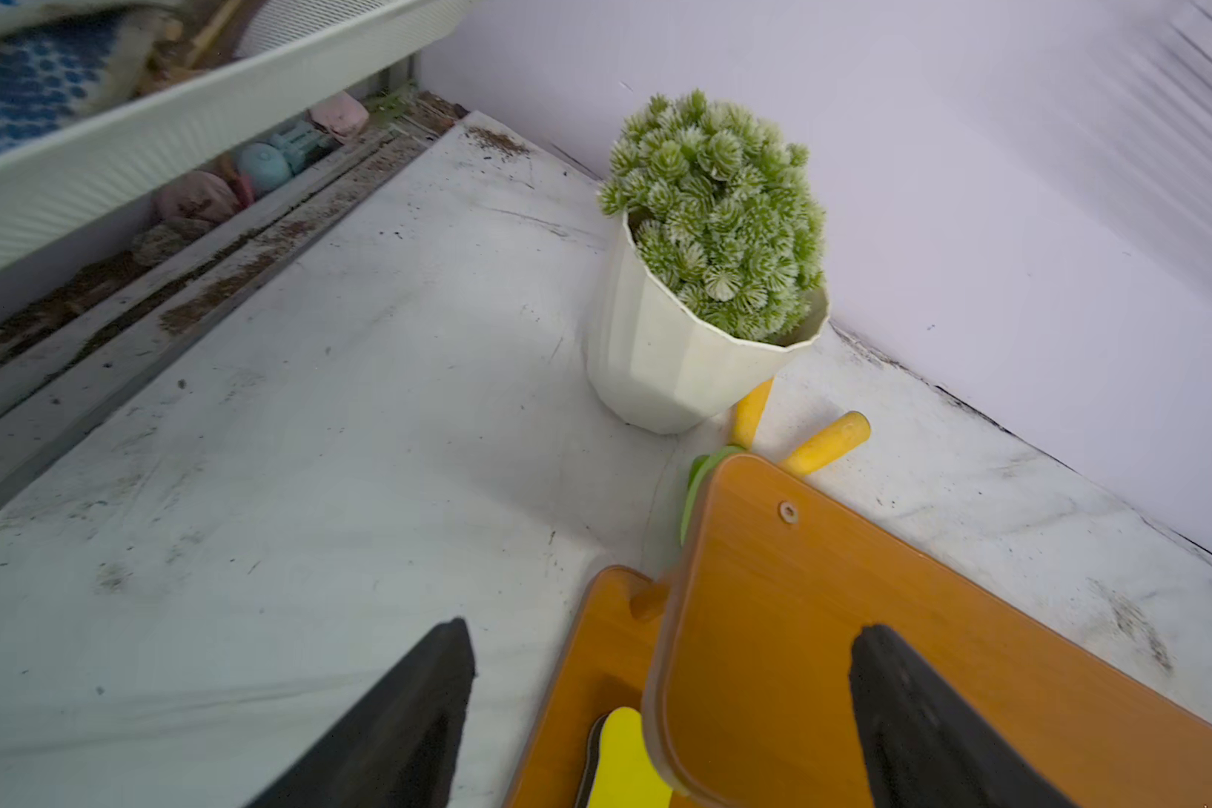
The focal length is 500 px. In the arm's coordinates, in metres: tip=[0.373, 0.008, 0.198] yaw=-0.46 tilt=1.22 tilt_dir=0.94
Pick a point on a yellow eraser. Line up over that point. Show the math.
Yellow eraser: pixel (623, 769)
Going straight down, the gripper lands at: (489, 754)
Offset right in the image: about 0.052 m
Offset up in the image: about -0.004 m
Image right, in the arm's axes = (cos(yaw), sin(yaw)) = (cos(-0.46), sin(-0.46)) = (0.896, -0.444)
Image up, in the arm's axes = (-sin(yaw), cos(yaw)) = (0.444, 0.896)
Move = offset right * image right + offset up * image up = 0.052 * (0.896, -0.444) + (-0.004) * (0.444, 0.896) = (0.045, -0.027) m
New position = tip + move = (0.373, 0.008) + (0.045, -0.027) = (0.418, -0.019) m
Distance to move = sqrt(0.045^2 + (-0.027)^2) = 0.052 m
Lined up before moving (within 0.02 m)? 0.052 >= 0.02, so no
